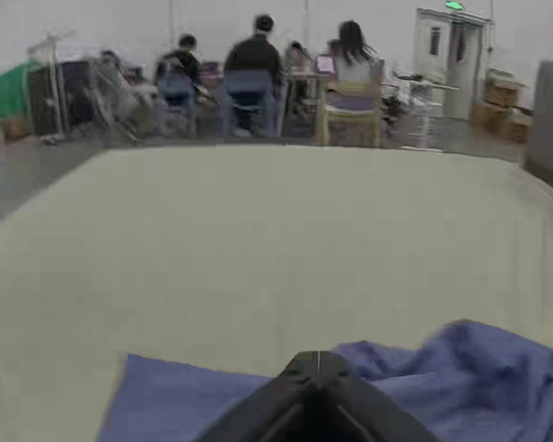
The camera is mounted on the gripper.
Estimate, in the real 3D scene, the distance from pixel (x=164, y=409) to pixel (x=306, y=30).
5.97 metres

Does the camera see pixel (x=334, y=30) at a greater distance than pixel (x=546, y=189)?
yes

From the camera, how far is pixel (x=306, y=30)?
4.98 metres

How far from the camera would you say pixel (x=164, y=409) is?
0.32 metres

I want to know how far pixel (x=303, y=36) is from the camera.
5.04 metres

